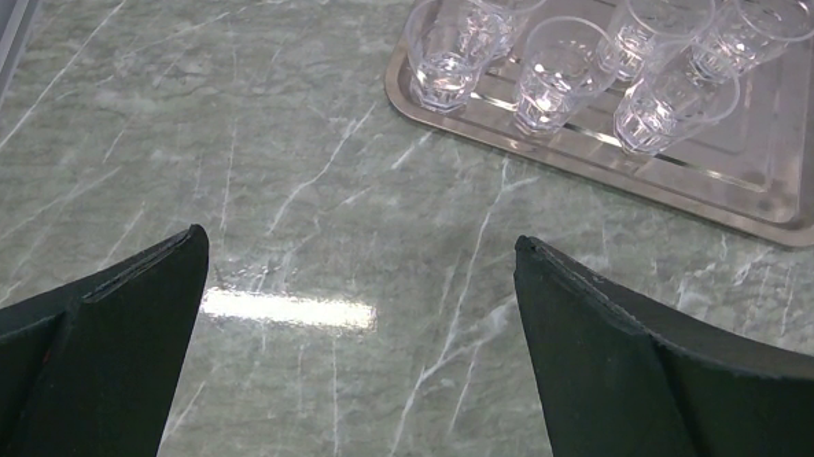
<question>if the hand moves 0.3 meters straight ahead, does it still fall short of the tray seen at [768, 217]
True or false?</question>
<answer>False.</answer>
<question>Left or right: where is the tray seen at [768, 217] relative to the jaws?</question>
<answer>Right.</answer>
